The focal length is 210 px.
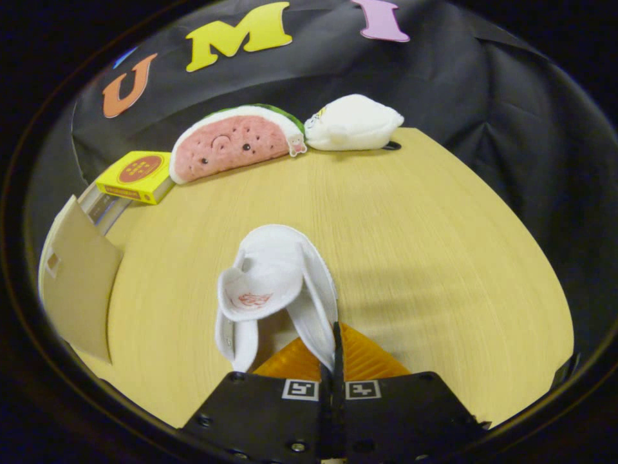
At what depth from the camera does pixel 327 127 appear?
1.120 feet

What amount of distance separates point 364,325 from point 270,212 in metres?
0.21

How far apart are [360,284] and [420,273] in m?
0.07

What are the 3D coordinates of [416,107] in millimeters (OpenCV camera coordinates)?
(349, -505, 519)

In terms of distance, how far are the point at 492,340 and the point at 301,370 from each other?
0.619ft

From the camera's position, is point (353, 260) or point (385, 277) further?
point (353, 260)

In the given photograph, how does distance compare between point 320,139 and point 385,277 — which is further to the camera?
point 320,139

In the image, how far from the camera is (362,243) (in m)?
0.23

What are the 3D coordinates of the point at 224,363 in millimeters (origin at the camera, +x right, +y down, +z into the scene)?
(-84, 136, 141)

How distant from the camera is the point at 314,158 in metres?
0.41

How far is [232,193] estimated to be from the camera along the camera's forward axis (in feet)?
1.16

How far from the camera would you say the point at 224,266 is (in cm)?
23.0

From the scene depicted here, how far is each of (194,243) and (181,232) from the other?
0.05 m

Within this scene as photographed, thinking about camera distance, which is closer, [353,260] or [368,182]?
[353,260]

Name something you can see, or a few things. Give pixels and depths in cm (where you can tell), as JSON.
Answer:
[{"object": "bench", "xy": [434, 258], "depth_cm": 20.1}, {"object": "watermelon-slice plush", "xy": [235, 144], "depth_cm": 35.0}, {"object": "white slipper", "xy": [273, 290]}, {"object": "white pouch", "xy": [352, 123], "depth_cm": 32.1}, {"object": "yellow carton", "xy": [135, 176]}, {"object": "storage box", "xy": [77, 278]}]

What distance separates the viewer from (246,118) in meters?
0.33

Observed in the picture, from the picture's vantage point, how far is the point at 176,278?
222 millimetres

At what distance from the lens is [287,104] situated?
0.54 metres
